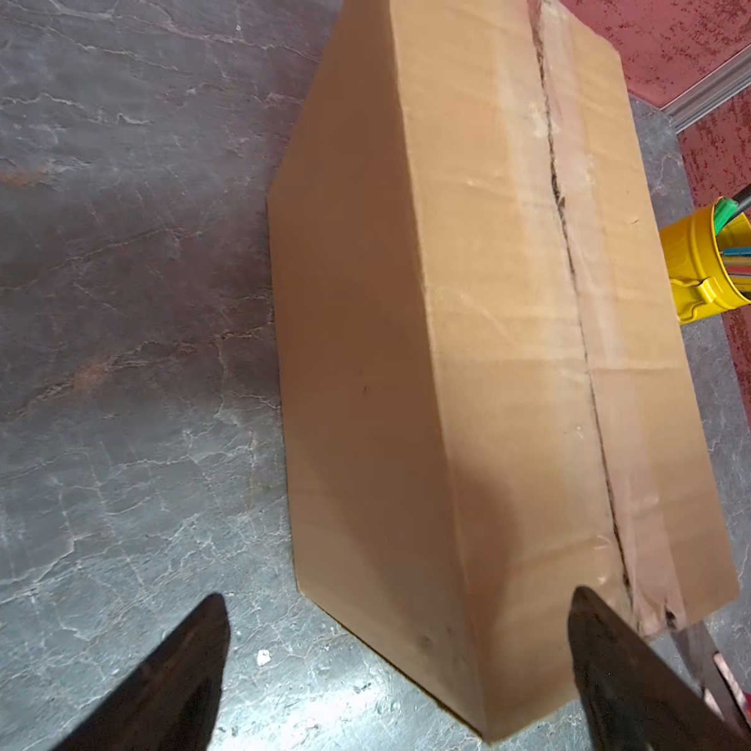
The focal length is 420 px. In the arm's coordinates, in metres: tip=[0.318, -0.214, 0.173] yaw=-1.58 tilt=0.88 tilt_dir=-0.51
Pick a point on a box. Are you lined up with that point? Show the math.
Box: at (501, 470)
Going straight down, the gripper lands at: (245, 551)
Gap right in the image: about 0.032 m
Gap up in the image: about 0.030 m
Image right, in the arm's axes = (cos(yaw), sin(yaw)) = (cos(-1.58), sin(-1.58)) = (-0.009, -1.000)
Image up, in the arm's axes = (-sin(yaw), cos(yaw)) = (1.000, -0.009)
Move = gap right * image right + gap up * image up = 0.032 * (-0.009, -1.000) + 0.030 * (1.000, -0.009) = (0.030, -0.032) m
Goal = tip + move = (0.318, -0.214) + (0.030, -0.032) = (0.348, -0.246) m
Length of the move = sqrt(0.030^2 + (-0.032)^2) = 0.044 m
Lined up (within 0.02 m)? 0.044 >= 0.02, so no
